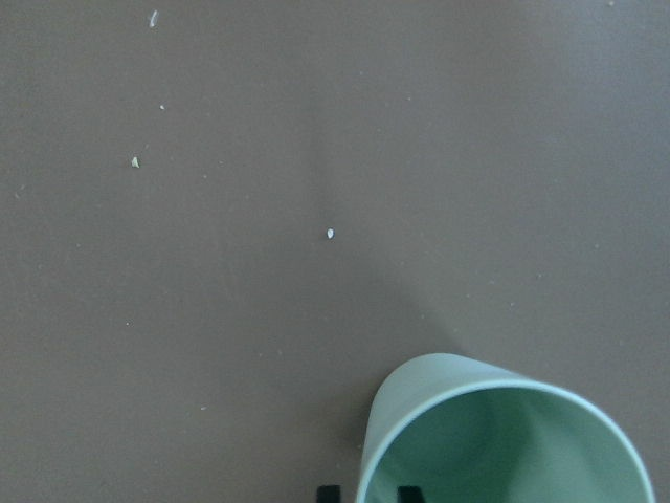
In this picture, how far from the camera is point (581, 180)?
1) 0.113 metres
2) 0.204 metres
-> 2
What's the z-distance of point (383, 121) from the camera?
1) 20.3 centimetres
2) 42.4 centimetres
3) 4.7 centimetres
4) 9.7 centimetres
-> 1
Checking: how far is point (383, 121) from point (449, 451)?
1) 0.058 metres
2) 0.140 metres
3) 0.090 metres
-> 2
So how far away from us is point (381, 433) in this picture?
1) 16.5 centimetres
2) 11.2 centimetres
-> 1
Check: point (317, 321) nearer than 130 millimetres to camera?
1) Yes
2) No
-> 2
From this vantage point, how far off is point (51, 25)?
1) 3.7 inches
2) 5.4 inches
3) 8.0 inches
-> 3
